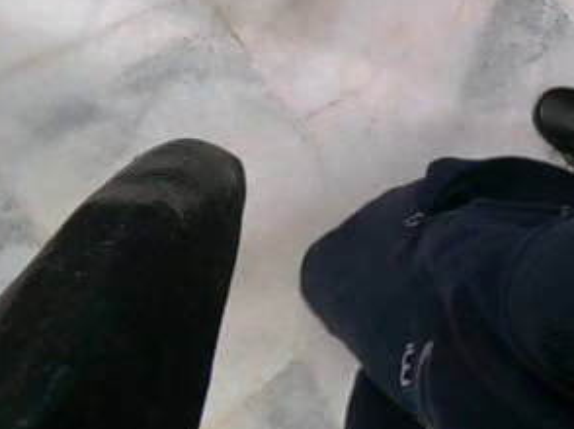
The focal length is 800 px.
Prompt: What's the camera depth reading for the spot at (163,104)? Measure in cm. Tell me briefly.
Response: The spot at (163,104) appears at a camera distance of 84.3 cm.

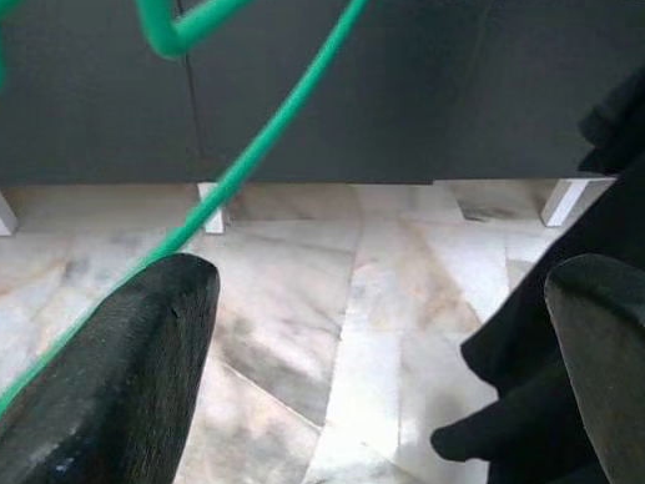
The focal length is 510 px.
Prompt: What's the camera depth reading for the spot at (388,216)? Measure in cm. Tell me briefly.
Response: The spot at (388,216) appears at a camera distance of 103.5 cm.

